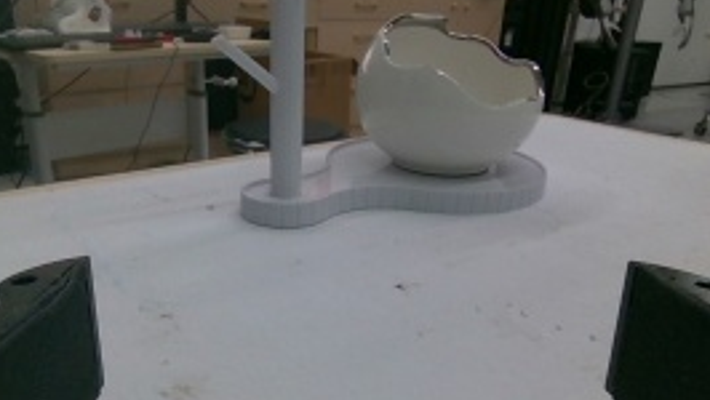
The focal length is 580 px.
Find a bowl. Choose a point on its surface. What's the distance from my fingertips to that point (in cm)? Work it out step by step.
Where the fingertips would meet: at (345, 294), depth ≈ 11.4 cm
Bowl: at (447, 97), depth ≈ 37.4 cm
Ahead = object depth − fingertip depth = 37.4 − 11.4 = 26.0 cm
Right of the fingertips ≈ 8.8 cm
Down from the fingertips ≈ -11.0 cm
Total distance = √(ahead² + right² + down²) = √(26.0² + 8.8² + (-11.0)²) = 29.6 cm
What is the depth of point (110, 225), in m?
0.35
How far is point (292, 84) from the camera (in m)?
0.34
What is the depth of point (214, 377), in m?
0.21
